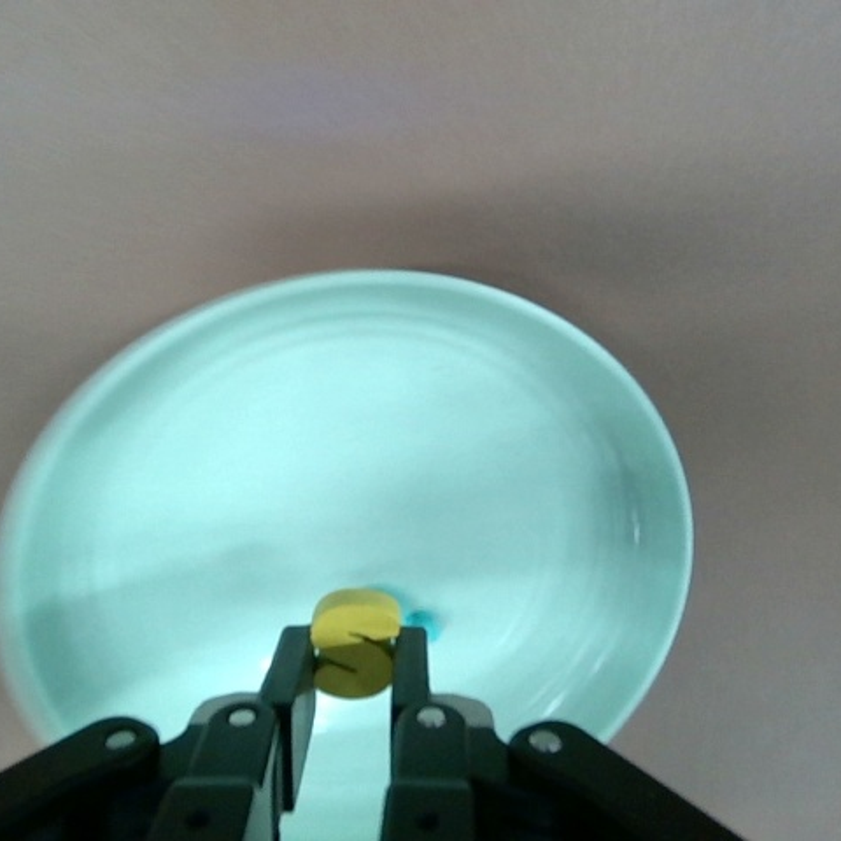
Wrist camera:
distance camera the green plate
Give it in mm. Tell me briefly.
Close to 198 mm.
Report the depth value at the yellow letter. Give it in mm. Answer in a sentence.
It's about 149 mm away.
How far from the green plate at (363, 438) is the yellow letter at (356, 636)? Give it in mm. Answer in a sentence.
It comes to 64 mm.
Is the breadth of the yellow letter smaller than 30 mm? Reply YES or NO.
YES
